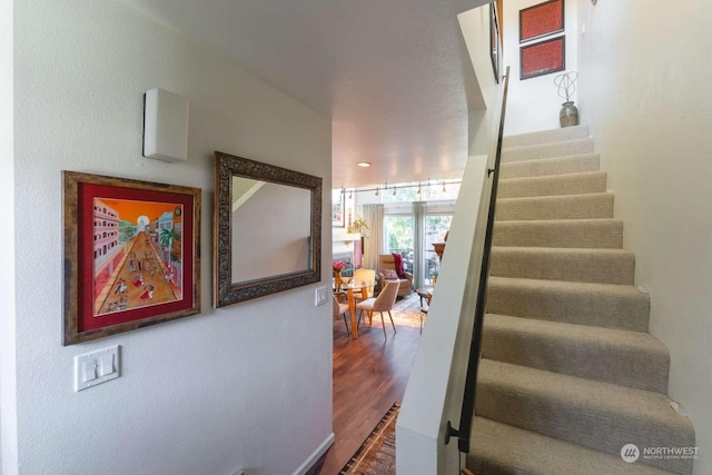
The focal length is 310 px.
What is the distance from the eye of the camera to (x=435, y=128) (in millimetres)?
2314

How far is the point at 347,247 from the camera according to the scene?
7.74 m

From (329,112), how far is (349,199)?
6855 mm

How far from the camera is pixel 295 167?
6.14ft

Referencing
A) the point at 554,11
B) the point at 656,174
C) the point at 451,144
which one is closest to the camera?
the point at 656,174

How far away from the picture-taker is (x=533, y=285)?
1743 millimetres

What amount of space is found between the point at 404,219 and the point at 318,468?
7.02 metres

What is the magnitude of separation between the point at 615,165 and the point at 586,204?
0.28m

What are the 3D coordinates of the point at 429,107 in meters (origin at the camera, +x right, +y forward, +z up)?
(0.46, 1.92, 0.81)

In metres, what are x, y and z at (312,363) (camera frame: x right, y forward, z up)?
(-0.29, 2.04, -0.83)

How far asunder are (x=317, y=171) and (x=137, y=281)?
4.12ft

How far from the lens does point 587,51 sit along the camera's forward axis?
2.81 meters

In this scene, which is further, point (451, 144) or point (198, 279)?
point (451, 144)

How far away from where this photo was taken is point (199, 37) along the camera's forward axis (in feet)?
4.05

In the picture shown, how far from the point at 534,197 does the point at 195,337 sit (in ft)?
7.78

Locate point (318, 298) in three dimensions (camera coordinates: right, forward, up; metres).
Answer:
(-0.25, 2.09, -0.41)

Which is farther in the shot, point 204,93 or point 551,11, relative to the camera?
point 551,11

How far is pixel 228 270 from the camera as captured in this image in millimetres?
1421

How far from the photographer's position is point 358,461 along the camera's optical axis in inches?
84.7

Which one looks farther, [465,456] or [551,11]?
[551,11]

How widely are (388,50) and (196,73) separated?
0.81m

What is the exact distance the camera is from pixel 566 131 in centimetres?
286

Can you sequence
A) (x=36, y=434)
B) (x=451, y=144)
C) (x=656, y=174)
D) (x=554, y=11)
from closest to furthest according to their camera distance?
(x=36, y=434) < (x=656, y=174) < (x=451, y=144) < (x=554, y=11)
